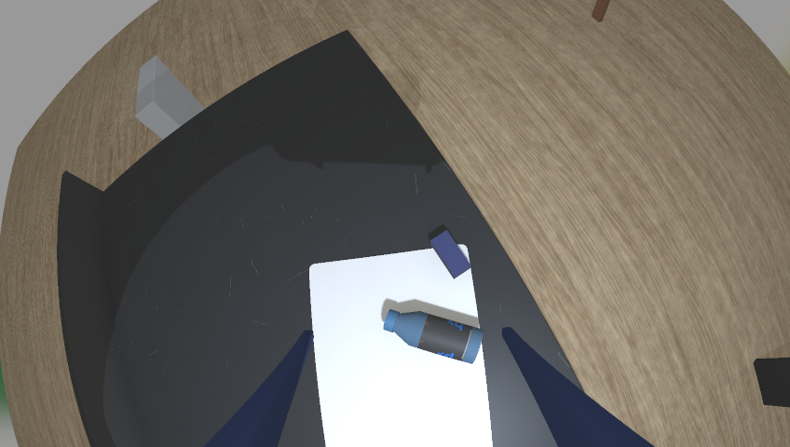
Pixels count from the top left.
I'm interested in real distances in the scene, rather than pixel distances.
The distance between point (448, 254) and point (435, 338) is 0.119 metres.
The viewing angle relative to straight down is 20 degrees.
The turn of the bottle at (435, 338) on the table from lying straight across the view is 18 degrees.
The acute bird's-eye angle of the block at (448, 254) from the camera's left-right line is 59 degrees.
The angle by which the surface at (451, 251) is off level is 0 degrees.
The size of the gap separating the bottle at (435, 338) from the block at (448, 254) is 0.058 metres.
